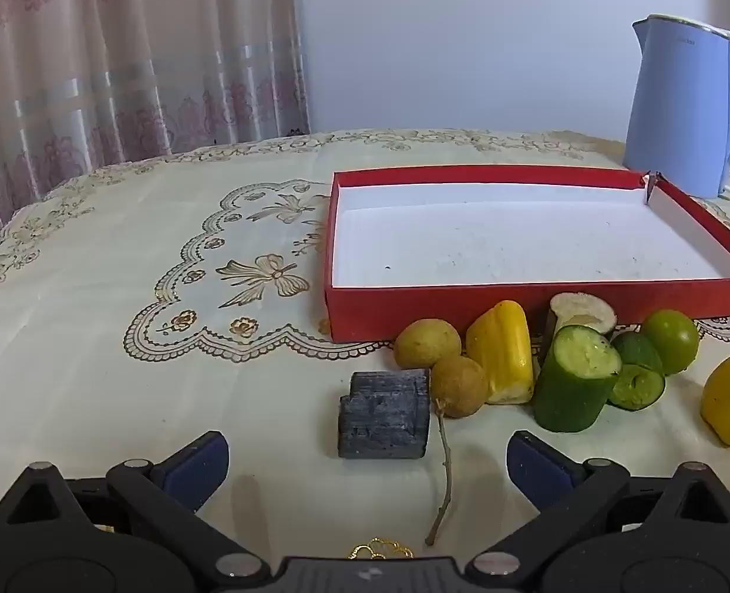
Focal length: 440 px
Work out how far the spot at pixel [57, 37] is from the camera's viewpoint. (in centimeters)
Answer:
The depth is 59 centimeters.
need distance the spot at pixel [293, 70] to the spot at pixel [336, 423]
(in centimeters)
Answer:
132 centimeters or so.
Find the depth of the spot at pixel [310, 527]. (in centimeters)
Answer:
Close to 14 centimeters.
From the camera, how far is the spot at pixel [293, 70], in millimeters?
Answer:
Somewhere near 1237 millimeters.
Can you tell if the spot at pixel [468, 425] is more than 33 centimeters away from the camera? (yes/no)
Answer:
No
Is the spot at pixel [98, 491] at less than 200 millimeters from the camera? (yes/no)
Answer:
Yes
